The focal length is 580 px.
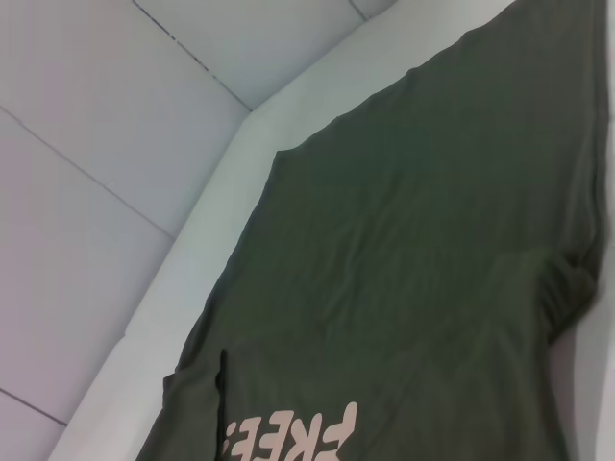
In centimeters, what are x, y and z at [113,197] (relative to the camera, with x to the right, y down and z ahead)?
(-36.4, -6.5, 106.9)

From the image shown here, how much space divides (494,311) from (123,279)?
0.81m

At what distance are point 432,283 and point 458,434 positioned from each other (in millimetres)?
129

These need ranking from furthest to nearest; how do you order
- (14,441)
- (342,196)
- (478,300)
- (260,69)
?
1. (260,69)
2. (14,441)
3. (342,196)
4. (478,300)

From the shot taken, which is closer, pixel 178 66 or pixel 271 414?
pixel 271 414

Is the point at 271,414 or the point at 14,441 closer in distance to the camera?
the point at 271,414

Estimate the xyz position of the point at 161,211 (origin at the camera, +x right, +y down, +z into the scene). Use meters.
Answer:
(-0.292, -0.041, 1.126)

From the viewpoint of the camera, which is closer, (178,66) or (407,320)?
(407,320)

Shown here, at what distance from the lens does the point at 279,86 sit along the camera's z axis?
125.4 centimetres

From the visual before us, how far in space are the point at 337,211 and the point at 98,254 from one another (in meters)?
0.55

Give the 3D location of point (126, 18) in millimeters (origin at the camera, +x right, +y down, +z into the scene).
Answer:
(-377, -433, 1189)

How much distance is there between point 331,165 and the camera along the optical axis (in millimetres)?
744

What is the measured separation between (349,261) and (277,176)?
0.36 meters

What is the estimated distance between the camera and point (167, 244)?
1114mm

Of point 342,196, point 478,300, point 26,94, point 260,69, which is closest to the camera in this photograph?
point 478,300

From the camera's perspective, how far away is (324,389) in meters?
0.46

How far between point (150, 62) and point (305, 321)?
0.85 m

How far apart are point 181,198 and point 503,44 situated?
0.74 meters

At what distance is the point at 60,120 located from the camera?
1.04 m

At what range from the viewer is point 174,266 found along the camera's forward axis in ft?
3.29

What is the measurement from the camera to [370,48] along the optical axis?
0.94 metres

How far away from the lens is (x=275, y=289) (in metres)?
0.64

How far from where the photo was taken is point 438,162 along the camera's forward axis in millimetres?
544
